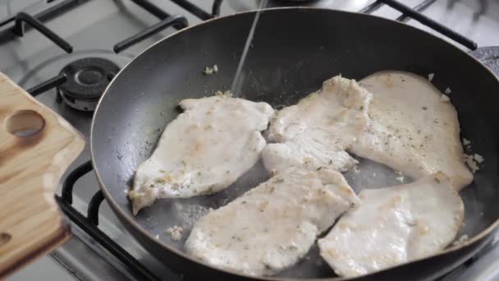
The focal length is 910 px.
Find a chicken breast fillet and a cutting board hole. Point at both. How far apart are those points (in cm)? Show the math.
Chicken breast fillet: pixel (271, 222), depth ~ 62.0 cm
Cutting board hole: pixel (25, 123), depth ~ 60.7 cm
Difference in the image plane ~ 17.7 cm
Depth difference = 62.0 - 60.7 = 1.3 cm
Total distance = sqrt(difference in the image plane**2 + depth difference**2) = sqrt(17.7**2 + 1.3**2) = 17.7 cm
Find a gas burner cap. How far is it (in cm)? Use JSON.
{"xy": [86, 81], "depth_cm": 72.6}
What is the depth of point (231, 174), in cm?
67.0
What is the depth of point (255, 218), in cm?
62.3
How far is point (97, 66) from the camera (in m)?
0.740
